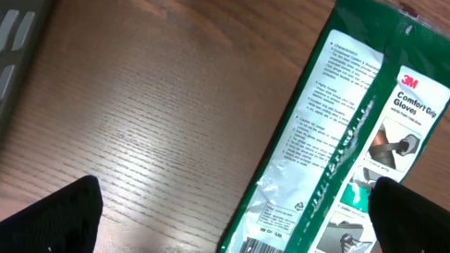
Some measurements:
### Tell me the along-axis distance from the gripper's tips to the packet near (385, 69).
16.9 centimetres

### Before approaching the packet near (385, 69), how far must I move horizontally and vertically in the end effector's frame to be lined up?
Right by 13.2 centimetres, down by 2.8 centimetres

